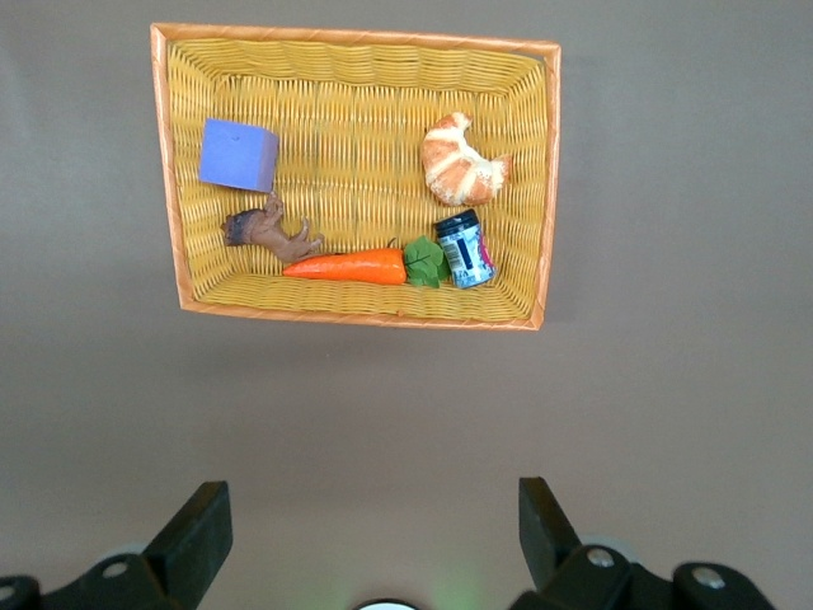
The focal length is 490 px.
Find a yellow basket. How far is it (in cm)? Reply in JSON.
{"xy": [351, 101], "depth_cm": 53.3}
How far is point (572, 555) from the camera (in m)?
0.107
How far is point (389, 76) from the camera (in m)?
0.513
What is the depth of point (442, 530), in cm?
65.5
